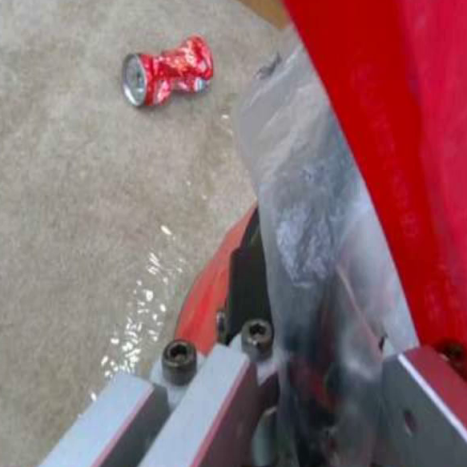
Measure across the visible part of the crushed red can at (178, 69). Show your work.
True span ≈ 13.7 cm
Edge pixels: (122, 86), (212, 60)
Apparent span = √((212 - 122)² + (86 - 60)²) = 94 px
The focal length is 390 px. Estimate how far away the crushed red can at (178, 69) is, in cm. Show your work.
Distance from the camera = focal length · true span / apparent span = 390 · 13.7 / 94 = 56.8 cm
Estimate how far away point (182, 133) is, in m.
0.58
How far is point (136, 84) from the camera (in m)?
0.54
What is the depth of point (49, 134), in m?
0.49
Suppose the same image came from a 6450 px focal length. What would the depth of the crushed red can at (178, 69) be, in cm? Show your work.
Distance from the camera = focal length · true span / apparent span = 6450 · 13.7 / 94 = 940.1 cm
